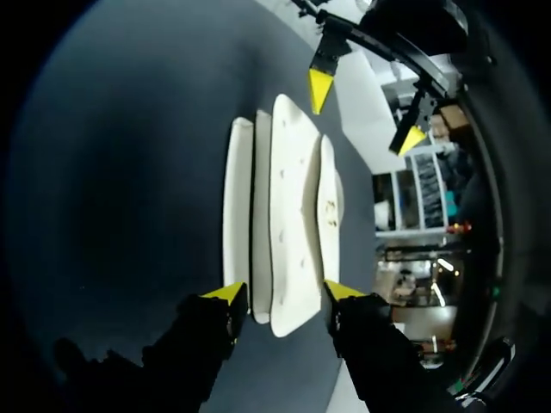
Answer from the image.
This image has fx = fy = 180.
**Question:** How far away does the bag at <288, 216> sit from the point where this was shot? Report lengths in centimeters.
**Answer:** 14.0cm

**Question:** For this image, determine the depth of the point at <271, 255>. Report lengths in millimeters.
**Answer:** 122mm

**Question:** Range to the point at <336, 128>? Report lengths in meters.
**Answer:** 0.398m

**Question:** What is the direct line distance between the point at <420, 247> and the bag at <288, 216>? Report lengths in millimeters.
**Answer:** 2936mm

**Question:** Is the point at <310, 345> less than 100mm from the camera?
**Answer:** No

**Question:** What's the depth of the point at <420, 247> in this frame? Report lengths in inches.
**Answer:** 85.5in

